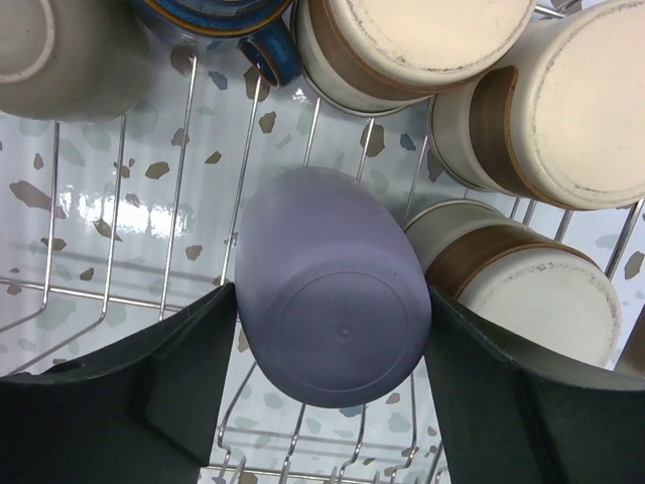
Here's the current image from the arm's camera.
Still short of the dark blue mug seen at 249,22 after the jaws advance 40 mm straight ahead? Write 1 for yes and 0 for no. 1
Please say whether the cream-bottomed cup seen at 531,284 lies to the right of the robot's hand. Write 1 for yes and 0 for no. 1
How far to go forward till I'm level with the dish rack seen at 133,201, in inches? 3.3 in
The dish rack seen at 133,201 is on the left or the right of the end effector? Left
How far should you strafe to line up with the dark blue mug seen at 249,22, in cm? 2.5 cm left
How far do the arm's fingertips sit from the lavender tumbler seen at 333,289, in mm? 41 mm
